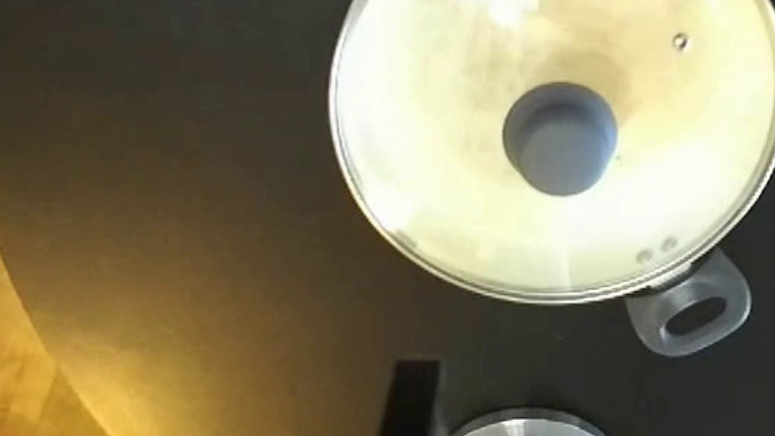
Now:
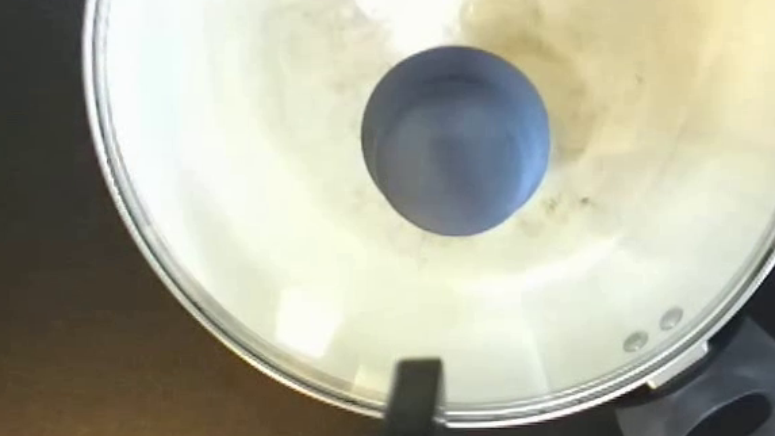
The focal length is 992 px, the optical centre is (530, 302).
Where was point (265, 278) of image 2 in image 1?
[411, 197]
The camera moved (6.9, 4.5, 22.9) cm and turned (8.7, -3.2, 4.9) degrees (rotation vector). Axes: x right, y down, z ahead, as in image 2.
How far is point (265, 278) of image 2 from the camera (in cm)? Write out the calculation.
In image 1: (411, 197)
Lens distortion: small
Without the rotation = (411, 197) rotated by (-8.7, 3.2, -4.9) degrees = (465, 356)
Shift in x = 465 - 265 = 200 px
Pixels from centre = 465 - 530 = -65 px
Depth = (focal length × move right - pixels from centre × move ahead) / shift = (992 × 6.9 - (-65) × 22.9) / 200 = (6844.8 - (-1488.5)) / 200 = 8333.3 / 200 = 41.7 cm
